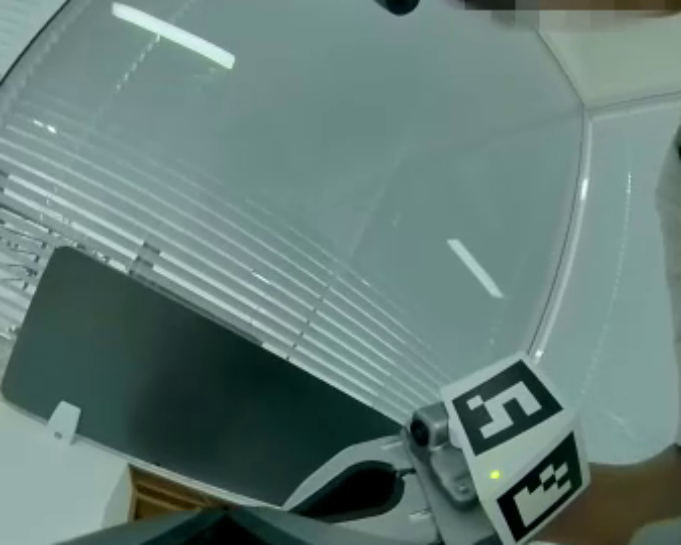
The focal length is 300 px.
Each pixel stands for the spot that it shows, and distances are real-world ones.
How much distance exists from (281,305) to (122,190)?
0.304 metres

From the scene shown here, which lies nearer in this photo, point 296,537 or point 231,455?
point 296,537

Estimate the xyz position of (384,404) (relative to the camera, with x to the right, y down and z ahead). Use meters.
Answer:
(0.111, 0.283, 0.657)

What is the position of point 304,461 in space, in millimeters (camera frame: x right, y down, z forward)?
(-48, 344, 496)

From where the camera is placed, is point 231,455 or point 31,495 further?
point 231,455

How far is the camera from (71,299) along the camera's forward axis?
291 millimetres

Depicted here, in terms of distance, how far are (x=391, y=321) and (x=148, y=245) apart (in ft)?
1.573

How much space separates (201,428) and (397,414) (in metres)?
0.465

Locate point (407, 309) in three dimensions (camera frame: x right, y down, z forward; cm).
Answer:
(14.1, 7.5, 67.5)

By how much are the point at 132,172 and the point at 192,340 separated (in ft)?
0.856

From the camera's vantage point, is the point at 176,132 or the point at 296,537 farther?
the point at 176,132

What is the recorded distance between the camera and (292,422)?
47.9cm

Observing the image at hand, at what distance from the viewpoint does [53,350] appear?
0.268 meters

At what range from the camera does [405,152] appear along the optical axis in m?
0.664

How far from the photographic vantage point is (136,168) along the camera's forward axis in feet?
1.231

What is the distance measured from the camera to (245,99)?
47.4cm

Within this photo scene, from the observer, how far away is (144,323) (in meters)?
0.347

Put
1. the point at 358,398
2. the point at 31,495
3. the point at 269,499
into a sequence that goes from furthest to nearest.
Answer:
the point at 358,398, the point at 269,499, the point at 31,495

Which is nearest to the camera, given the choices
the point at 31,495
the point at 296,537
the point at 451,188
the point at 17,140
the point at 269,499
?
the point at 296,537

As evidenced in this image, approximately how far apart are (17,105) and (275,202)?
42.5 cm

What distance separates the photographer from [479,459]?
16.5 cm

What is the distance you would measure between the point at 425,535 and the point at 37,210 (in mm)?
537

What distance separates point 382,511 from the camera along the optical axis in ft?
0.527
